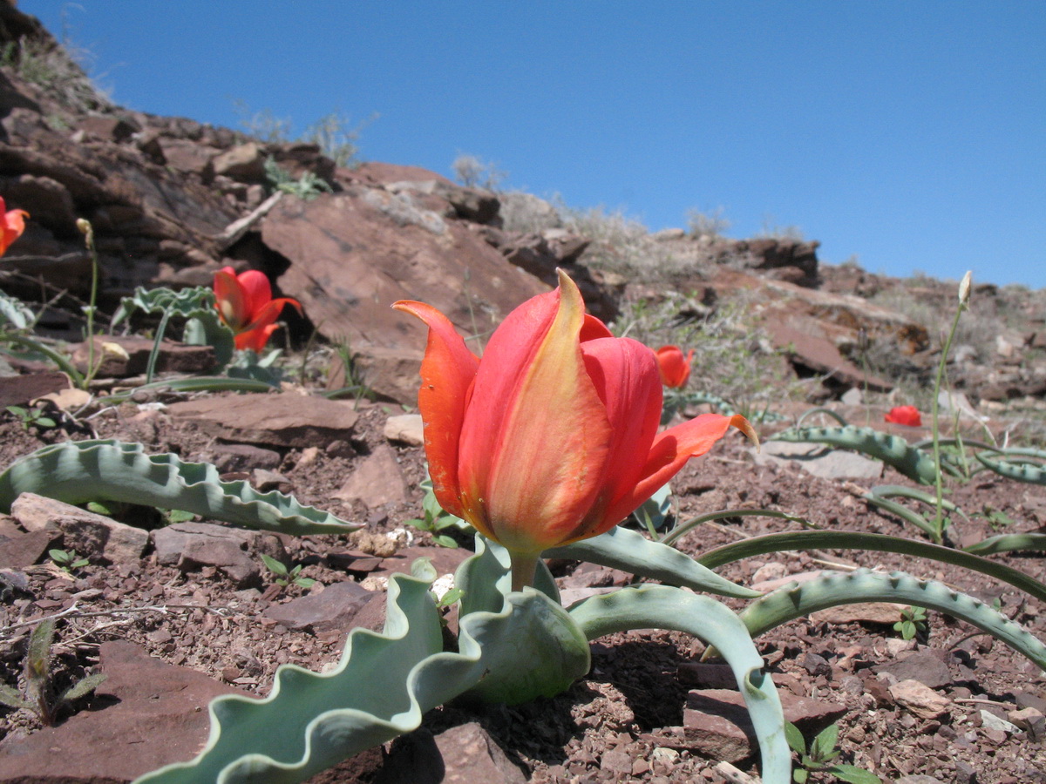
| the surface at (549, 404)/the green flower stem located at (934, 419) closer to camera | the surface at (549, 404) |
| the surface at (30, 429) depth (from camera) | 501 mm |
| the surface at (386, 665) range from camera | 241 mm |
| spatial distance the surface at (549, 404) to the green flower stem located at (934, 419) | 248 mm |
